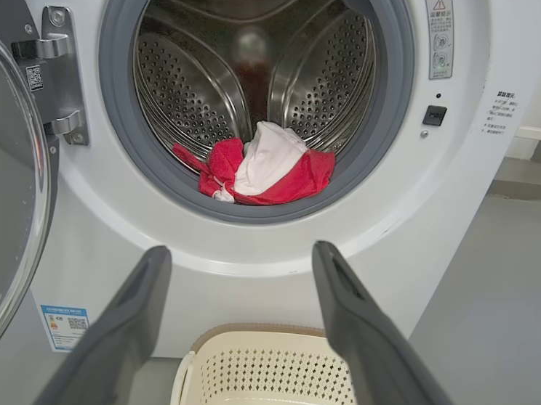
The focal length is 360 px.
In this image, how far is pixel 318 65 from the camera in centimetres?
64.1

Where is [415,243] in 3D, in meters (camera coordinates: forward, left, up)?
(0.470, -0.186, -0.053)

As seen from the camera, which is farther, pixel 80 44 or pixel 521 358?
pixel 521 358

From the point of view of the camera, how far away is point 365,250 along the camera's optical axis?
470 mm

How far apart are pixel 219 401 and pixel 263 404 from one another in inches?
2.67

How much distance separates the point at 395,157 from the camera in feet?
1.39

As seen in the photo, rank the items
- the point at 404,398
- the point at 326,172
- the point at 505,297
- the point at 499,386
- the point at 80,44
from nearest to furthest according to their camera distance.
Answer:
1. the point at 404,398
2. the point at 80,44
3. the point at 326,172
4. the point at 499,386
5. the point at 505,297

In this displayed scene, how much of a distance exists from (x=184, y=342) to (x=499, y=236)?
3.095 ft

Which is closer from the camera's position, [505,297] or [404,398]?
[404,398]

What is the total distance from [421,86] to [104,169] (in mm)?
363

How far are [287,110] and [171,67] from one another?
0.23 metres

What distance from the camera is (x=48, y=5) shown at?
303mm

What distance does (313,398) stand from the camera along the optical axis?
56.2 centimetres

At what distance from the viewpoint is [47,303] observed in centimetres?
49.3

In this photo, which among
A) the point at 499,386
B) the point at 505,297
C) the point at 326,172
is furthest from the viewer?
the point at 505,297

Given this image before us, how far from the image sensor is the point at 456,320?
76.0cm

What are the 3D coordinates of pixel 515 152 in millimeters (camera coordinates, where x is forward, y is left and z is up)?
(1392, -940, 194)

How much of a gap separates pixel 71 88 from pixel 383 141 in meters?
0.34

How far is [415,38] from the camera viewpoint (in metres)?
0.35

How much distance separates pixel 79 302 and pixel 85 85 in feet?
1.02

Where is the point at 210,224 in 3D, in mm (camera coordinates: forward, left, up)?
(459, 79, -29)

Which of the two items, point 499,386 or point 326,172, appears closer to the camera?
point 326,172

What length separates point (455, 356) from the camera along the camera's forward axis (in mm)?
685
